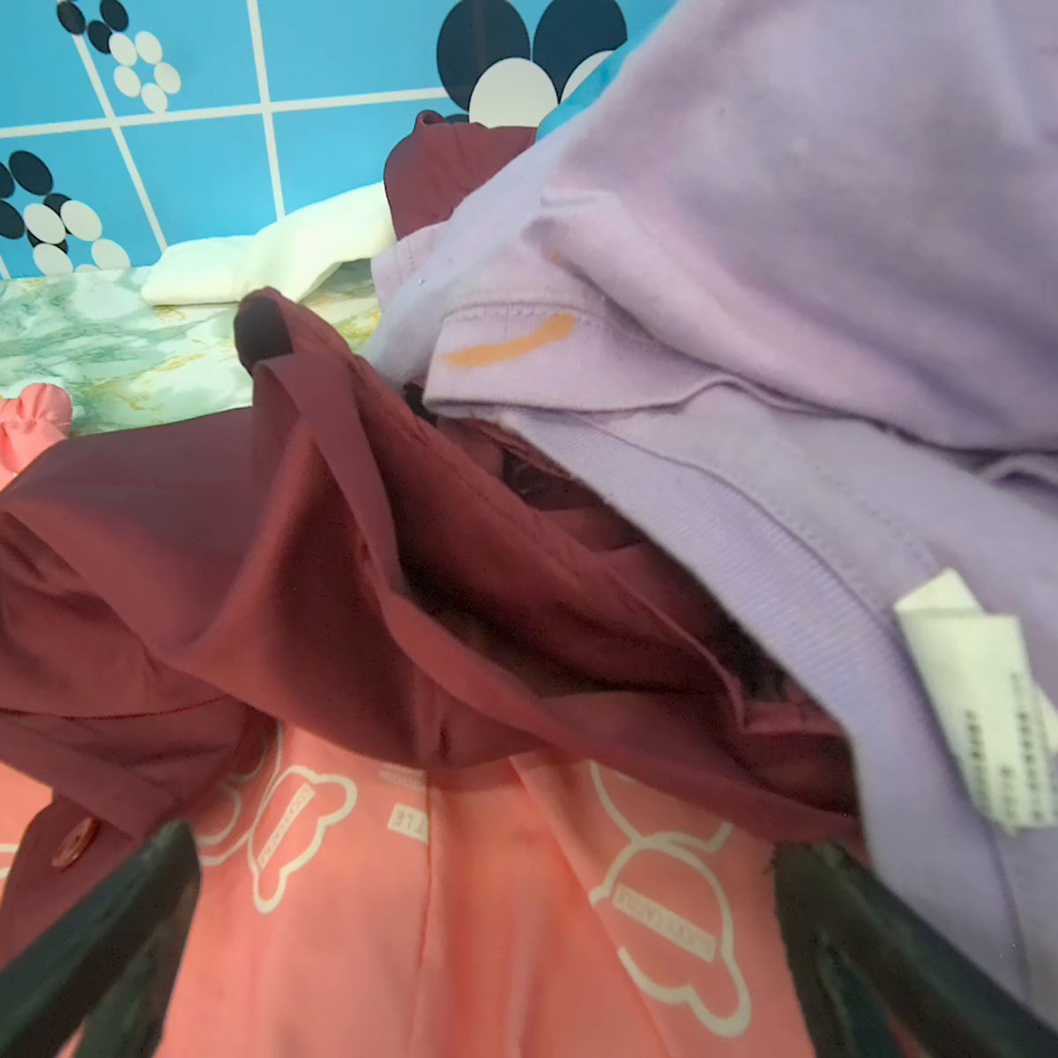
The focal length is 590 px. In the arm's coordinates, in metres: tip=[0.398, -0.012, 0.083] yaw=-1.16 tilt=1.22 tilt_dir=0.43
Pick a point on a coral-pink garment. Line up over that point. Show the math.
Coral-pink garment: at (517, 905)
Where the gripper would land: (487, 919)
Error right in the picture: about 0.007 m
Error up in the picture: about 0.003 m
Picture right, in the arm's axes = (cos(yaw), sin(yaw)) = (cos(-1.16), sin(-1.16)) = (0.399, -0.917)
Picture up, in the arm's axes = (-sin(yaw), cos(yaw)) = (0.917, 0.399)
Move = error right * picture right + error up * picture up = 0.007 * (0.399, -0.917) + 0.003 * (0.917, 0.399) = (0.006, -0.005) m
Target = tip + move = (0.398, -0.012) + (0.006, -0.005) = (0.404, -0.017) m
Length of the move = sqrt(0.006^2 + (-0.005)^2) = 0.008 m
Lined up before moving (within 0.02 m)? 0.008 < 0.02, so yes
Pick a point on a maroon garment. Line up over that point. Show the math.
Maroon garment: at (328, 563)
Where the gripper would land: (487, 919)
Error right in the picture: about -0.030 m
Error up in the picture: about 0.050 m
Picture right, in the arm's axes = (cos(yaw), sin(yaw)) = (cos(-1.16), sin(-1.16)) = (0.399, -0.917)
Picture up, in the arm's axes = (-sin(yaw), cos(yaw)) = (0.917, 0.399)
Move = error right * picture right + error up * picture up = -0.030 * (0.399, -0.917) + 0.050 * (0.917, 0.399) = (0.034, 0.047) m
Target = tip + move = (0.398, -0.012) + (0.034, 0.047) = (0.432, 0.035) m
Length of the move = sqrt(0.034^2 + 0.047^2) = 0.058 m
Lined up before moving (within 0.02 m)? 0.058 >= 0.02, so no
